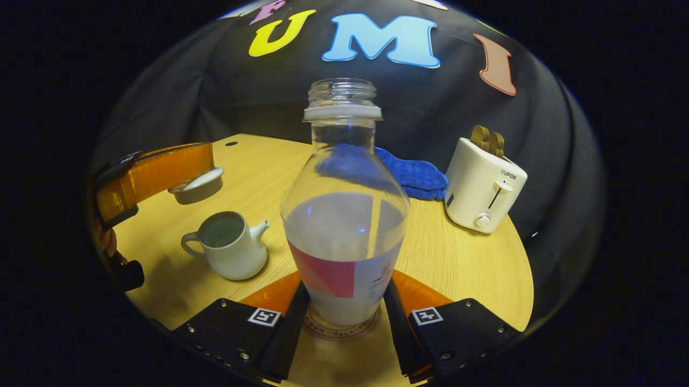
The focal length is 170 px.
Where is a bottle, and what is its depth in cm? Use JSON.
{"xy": [345, 200], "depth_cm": 6.7}
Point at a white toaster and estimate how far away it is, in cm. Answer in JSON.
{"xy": [486, 178], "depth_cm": 19.8}
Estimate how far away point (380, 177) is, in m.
0.073
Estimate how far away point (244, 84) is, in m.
0.490
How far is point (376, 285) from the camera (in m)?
0.086
